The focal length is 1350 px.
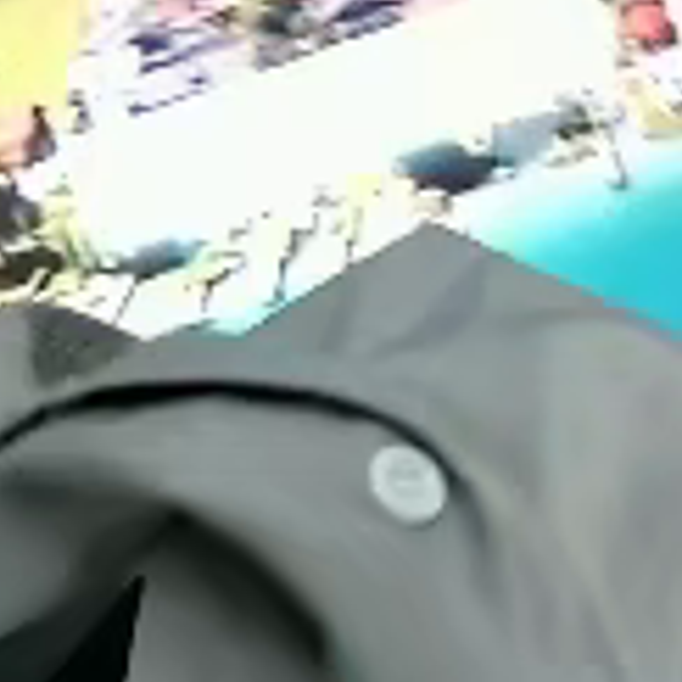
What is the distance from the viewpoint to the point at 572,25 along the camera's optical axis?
1.483 ft

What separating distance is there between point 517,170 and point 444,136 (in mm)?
26

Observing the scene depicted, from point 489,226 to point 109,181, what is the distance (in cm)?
12.1

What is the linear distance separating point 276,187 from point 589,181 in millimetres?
102

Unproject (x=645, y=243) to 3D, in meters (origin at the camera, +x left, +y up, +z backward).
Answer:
(-0.099, 0.032, -0.435)

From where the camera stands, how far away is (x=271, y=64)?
1.442ft

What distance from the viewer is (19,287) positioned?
414mm

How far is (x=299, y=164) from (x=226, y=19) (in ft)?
0.18

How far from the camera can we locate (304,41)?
0.44 metres

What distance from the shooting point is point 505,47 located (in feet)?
1.47

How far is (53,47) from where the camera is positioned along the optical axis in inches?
17.08

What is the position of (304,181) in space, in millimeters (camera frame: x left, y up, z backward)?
(11, 51, -431)

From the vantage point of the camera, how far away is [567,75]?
1.469 feet

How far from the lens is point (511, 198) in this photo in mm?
436

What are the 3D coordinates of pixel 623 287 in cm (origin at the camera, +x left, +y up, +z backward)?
(-9.1, 1.7, -43.2)

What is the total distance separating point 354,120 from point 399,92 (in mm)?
18

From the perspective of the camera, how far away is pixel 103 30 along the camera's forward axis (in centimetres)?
43.7

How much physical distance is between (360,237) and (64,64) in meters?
0.11
